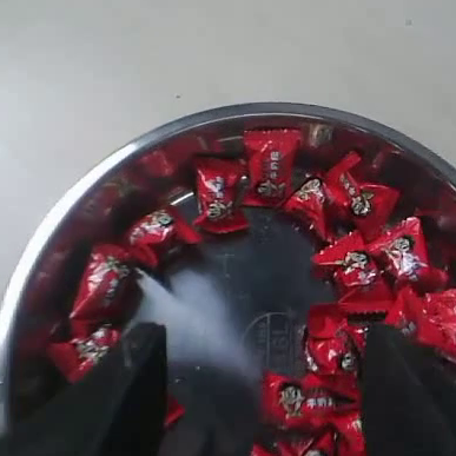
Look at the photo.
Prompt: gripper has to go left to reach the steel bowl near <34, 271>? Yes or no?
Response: Yes

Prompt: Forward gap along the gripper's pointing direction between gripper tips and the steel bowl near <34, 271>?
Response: Something like 121 millimeters.

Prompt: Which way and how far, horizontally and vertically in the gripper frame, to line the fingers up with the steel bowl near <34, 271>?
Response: It's 97 millimeters left and 39 millimeters down in the gripper's frame.

